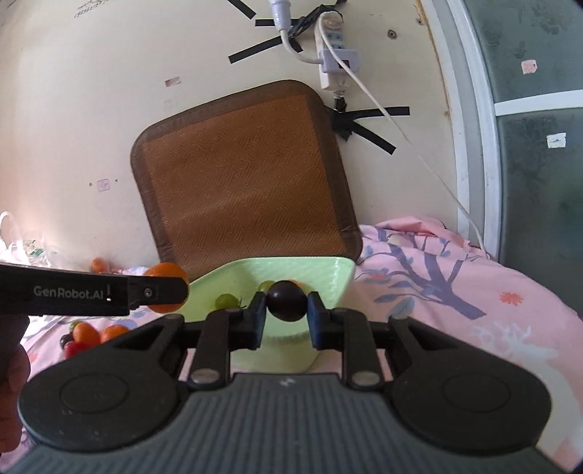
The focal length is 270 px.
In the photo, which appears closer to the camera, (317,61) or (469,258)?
(469,258)

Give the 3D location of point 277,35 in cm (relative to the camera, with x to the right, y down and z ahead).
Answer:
(-1.4, -37.9, 42.0)

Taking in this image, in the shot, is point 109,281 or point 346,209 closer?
point 109,281

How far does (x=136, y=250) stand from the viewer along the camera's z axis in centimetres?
51.5

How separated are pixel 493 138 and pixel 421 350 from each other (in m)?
0.477

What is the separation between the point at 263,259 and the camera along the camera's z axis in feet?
1.166

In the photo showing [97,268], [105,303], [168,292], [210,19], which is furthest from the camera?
[97,268]

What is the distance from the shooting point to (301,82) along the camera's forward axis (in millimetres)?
435

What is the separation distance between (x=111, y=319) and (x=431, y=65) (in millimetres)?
749

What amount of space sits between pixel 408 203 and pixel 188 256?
443mm

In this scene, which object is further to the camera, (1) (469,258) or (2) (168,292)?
(1) (469,258)

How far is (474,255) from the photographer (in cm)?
35.1

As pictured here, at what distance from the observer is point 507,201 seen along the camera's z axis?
36.2 centimetres

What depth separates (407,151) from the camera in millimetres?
475

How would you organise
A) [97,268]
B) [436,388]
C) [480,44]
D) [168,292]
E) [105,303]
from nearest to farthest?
[436,388] < [105,303] < [168,292] < [480,44] < [97,268]

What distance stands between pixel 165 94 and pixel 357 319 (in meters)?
0.530

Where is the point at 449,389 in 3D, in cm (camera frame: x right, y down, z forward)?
(3.8, 3.5, 4.6)

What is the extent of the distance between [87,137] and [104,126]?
5.4 centimetres

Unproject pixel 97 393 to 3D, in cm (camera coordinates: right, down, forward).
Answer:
(-4.2, 3.6, 4.2)

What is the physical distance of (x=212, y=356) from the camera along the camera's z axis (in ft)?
0.215

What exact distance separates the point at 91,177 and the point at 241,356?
52.4 centimetres

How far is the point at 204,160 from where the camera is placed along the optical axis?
46.1 cm

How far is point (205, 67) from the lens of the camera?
0.434 meters
